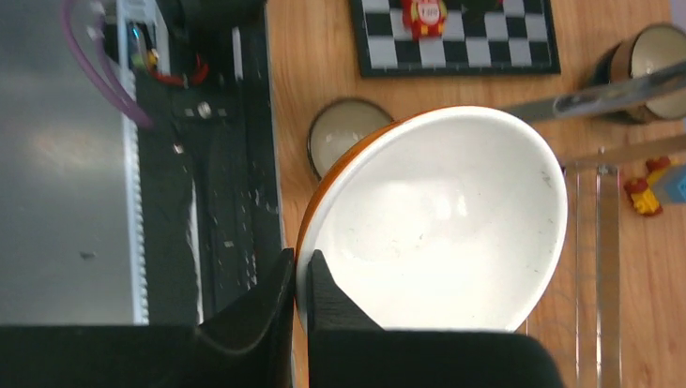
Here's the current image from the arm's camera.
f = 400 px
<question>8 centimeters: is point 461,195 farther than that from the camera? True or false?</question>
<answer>True.</answer>
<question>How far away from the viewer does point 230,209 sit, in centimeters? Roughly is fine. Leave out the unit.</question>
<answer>44</answer>
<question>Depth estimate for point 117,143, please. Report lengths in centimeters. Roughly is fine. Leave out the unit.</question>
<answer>41</answer>
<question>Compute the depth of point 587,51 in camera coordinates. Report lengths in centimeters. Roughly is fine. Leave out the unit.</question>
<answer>65</answer>
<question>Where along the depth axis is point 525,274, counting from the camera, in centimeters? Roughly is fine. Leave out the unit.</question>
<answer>18</answer>
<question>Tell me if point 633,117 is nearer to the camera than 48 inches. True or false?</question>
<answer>True.</answer>
